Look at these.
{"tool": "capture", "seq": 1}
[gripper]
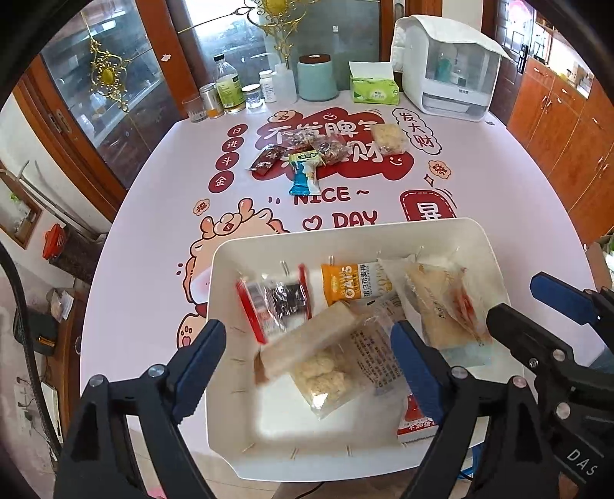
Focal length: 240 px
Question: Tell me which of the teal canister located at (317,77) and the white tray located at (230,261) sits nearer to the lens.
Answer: The white tray.

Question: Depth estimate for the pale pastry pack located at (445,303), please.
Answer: Approximately 20.6 cm.

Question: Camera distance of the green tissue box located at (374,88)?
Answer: Approximately 48.5 cm.

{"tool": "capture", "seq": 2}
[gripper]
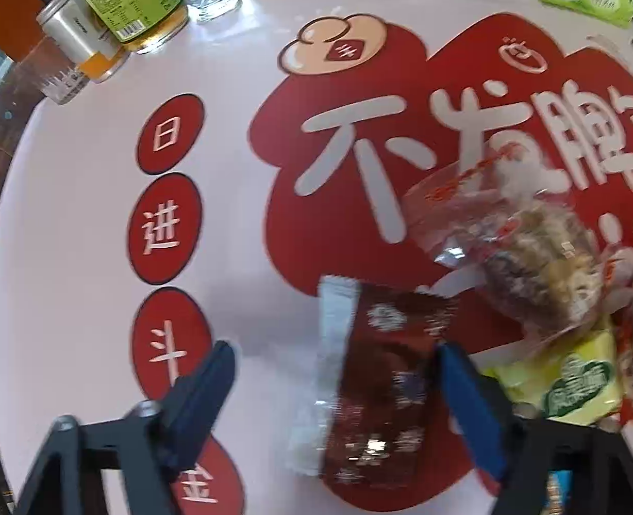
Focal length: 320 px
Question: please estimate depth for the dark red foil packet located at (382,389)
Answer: Approximately 10.6 cm.

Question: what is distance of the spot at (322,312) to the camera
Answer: Approximately 12.1 cm.

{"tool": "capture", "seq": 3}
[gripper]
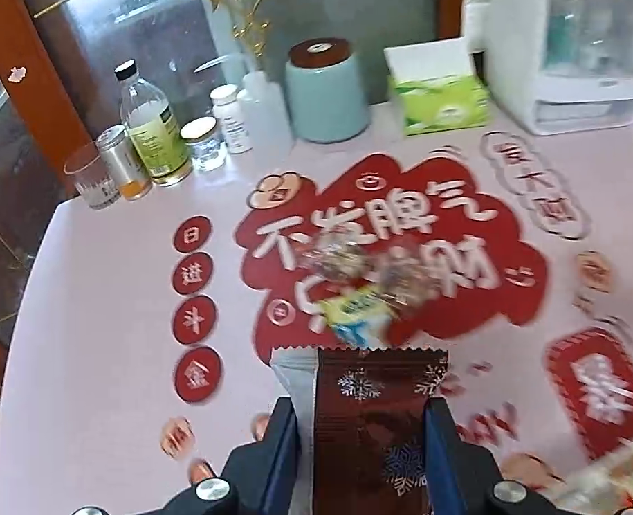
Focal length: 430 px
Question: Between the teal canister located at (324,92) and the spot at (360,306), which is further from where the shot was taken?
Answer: The teal canister located at (324,92).

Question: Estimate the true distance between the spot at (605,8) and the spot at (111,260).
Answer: Approximately 75.1 cm.

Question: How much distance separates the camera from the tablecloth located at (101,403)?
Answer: Approximately 39.6 cm.

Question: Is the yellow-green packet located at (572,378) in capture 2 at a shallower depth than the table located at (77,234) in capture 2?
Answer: Yes.

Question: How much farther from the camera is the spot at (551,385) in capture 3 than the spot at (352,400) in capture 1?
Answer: 9.6 cm.

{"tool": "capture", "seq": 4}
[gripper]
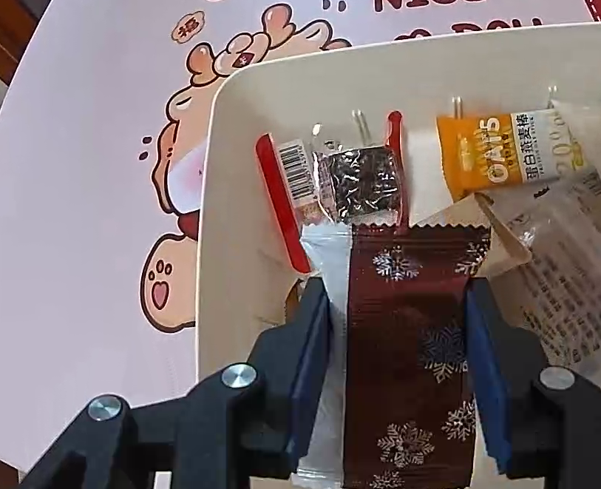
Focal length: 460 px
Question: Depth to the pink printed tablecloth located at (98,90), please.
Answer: Approximately 39.2 cm.

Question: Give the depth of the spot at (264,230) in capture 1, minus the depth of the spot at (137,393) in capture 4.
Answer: 6.5 cm.

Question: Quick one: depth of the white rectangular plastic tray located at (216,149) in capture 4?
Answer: Approximately 22.0 cm.

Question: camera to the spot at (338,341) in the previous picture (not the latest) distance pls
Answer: Approximately 39.5 cm.

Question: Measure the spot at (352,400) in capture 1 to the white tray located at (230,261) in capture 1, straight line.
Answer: Approximately 21.4 cm.

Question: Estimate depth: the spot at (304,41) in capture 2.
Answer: Approximately 17.4 cm.

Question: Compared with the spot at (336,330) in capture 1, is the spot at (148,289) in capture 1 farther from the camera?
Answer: Yes.

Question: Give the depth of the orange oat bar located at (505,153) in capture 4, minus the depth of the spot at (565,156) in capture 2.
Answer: 11.1 cm.

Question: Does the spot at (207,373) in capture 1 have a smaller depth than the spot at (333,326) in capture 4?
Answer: Yes.

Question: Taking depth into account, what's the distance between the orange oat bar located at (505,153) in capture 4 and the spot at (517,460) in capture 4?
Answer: Approximately 20.7 cm.

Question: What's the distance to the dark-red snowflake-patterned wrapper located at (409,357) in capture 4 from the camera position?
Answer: Approximately 10.6 cm.

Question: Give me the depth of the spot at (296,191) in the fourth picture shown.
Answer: Approximately 27.2 cm.

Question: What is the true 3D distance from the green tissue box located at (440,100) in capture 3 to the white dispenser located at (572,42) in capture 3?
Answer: Approximately 20.9 cm.

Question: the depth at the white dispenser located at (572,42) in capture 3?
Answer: Approximately 44.1 cm.

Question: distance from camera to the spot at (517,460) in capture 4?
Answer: Approximately 6.4 cm.

